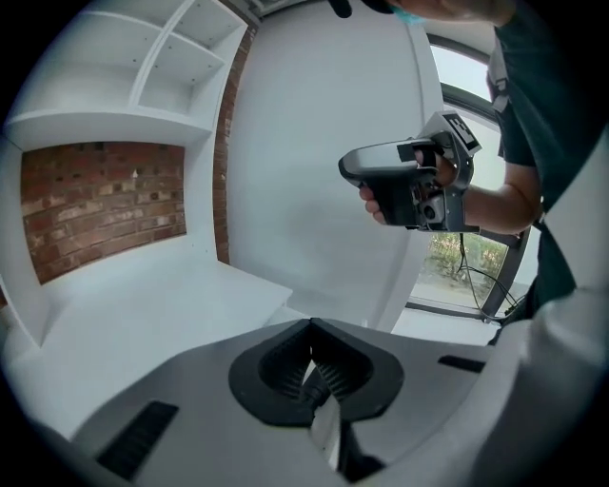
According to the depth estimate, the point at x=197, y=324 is 25.7 centimeters from the camera.
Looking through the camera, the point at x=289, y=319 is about 39.4 centimeters away.
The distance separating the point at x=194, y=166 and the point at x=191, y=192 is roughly 11.0 centimeters.
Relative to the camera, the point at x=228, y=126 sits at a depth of 68.8 centimeters.
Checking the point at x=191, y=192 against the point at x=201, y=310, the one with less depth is the point at x=201, y=310.
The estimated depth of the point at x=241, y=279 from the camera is 45.1 centimeters.
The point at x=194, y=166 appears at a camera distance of 45.9 centimeters.
